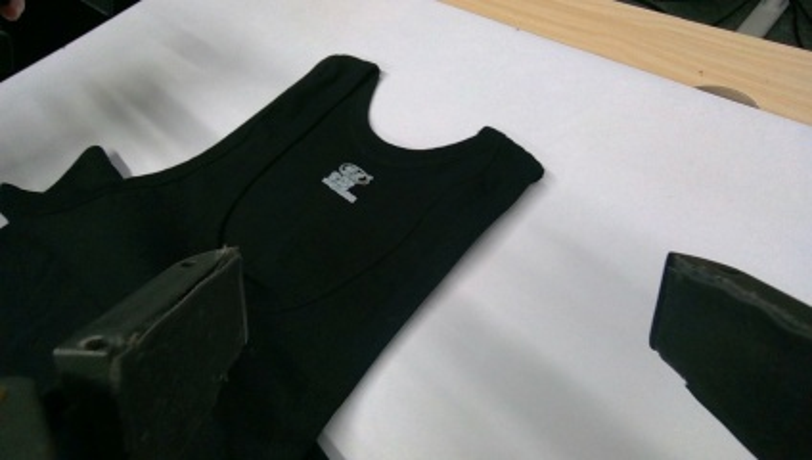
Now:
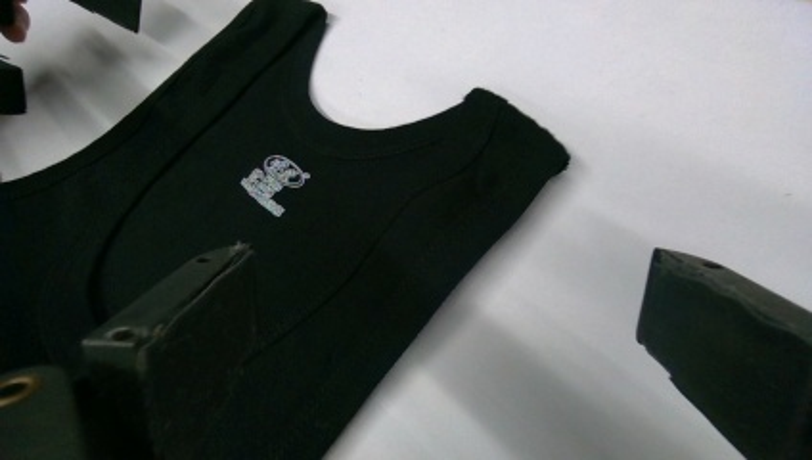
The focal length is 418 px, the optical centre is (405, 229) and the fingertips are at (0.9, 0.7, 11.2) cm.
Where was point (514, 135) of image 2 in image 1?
[510, 157]
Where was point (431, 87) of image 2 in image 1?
[455, 122]
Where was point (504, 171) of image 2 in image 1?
[503, 178]
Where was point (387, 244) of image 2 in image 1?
[425, 224]
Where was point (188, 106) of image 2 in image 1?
[280, 128]
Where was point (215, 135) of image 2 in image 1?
[301, 148]
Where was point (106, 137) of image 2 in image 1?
[218, 146]
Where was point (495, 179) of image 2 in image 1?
[496, 183]
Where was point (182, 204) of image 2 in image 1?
[281, 193]
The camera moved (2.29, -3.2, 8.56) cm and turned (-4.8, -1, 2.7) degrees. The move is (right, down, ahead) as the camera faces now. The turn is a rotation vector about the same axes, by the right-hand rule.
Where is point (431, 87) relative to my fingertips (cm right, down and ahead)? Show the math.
Same point in image 1: (455, 122)
Lens distortion: small
With the camera's turn undone = (455, 122) rotated by (4.8, 1, -2.7) degrees = (458, 81)
Disparity in x = 458 − 431 = 27 px
Pixels from centre = 458 − 405 = 53 px
Depth = (focal length × move right − pixels from centre × move ahead) / disparity = (418 × 2.29 − 53 × 8.56) / 27 = (957.22 − 453.68) / 27 = 503.54 / 27 = 18.6 cm
Right of the camera = (x − centre x) × depth / focal length = (431 − 405) × 18.6 / 418 = 1.2 cm
Down from the camera = (y − centre y) × depth / focal length = (87 − 229) × 18.6 / 418 = -6.3 cm
From the fingertips = (right, down, depth) − fingertips = (1.2, -6.3, 18.6) − (0.9, 0.7, 11.2) = (0.3, -7.0, 7.4) cm
Would the fingertips close on that exact spot? no
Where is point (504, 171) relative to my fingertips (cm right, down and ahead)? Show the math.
Same point in image 1: (503, 178)
Lens distortion: small
With the camera's turn undone = (503, 178) rotated by (4.8, 1, -2.7) degrees = (509, 137)
Disparity in y = 137 − 171 = -34 px
Pixels from centre = 137 − 229 = -92 px
Depth = (focal length × move down − pixels from centre × move ahead) / disparity = (418 × (-3.2) − (-92) × 8.56) / (-34) = (-1337.6 − (-787.52)) / (-34) = -550.08 / (-34) = 16.2 cm
Right of the camera = (x − centre x) × depth / focal length = (504 − 405) × 16.2 / 418 = 3.8 cm
Down from the camera = (y − centre y) × depth / focal length = (171 − 229) × 16.2 / 418 = -2.2 cm
From the fingertips = (right, down, depth) − fingertips = (3.8, -2.2, 16.2) − (0.9, 0.7, 11.2) = (2.9, -2.9, 5.0) cm
Would the fingertips close on that exact spot? no
